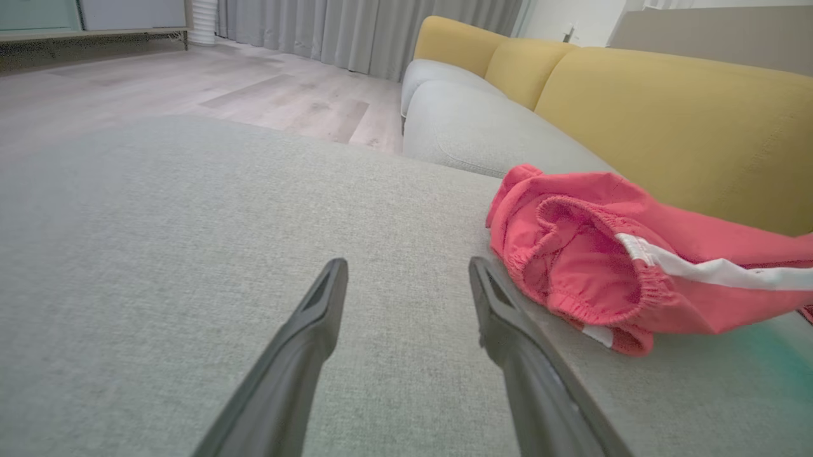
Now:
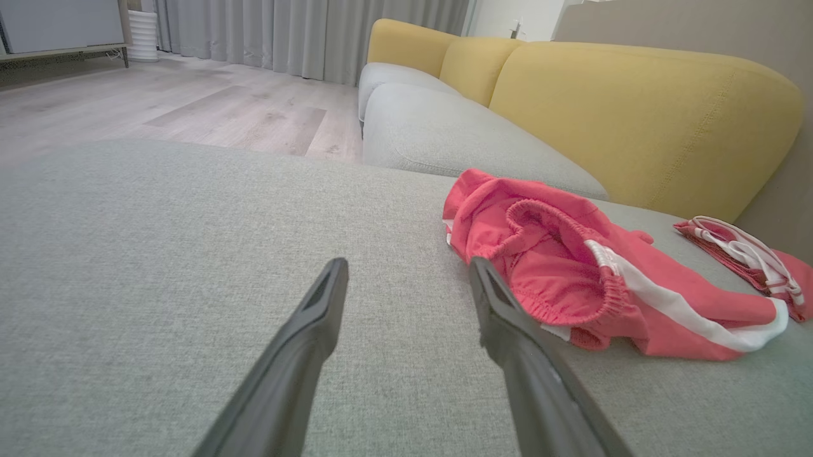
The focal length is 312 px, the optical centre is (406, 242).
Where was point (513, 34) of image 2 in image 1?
[566, 38]
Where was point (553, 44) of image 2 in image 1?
[608, 50]
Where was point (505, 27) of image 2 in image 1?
[558, 30]
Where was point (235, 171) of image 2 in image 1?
[293, 153]
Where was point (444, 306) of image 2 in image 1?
hidden
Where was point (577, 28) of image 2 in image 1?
[636, 36]
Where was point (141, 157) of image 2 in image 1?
[209, 134]
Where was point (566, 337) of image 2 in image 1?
[609, 342]
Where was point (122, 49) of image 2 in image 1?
[183, 33]
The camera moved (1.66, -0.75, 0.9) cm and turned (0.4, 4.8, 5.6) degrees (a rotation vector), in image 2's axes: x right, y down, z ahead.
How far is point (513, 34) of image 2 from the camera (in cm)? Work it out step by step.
In image 1: (566, 38)
Lens distortion: small
Without the rotation = (566, 38) rotated by (-0.4, -4.8, -5.6) degrees = (514, 35)
Disparity in x = 514 - 513 = 1 px, too small to triangulate
Estimated depth ≈ 209.0 cm
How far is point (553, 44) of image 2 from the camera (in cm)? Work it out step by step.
In image 1: (608, 50)
Lens distortion: small
Without the rotation = (608, 50) rotated by (-0.4, -4.8, -5.6) degrees = (554, 45)
Disparity in x = 554 - 553 = 1 px, too small to triangulate
Estimated depth ≈ 123.0 cm
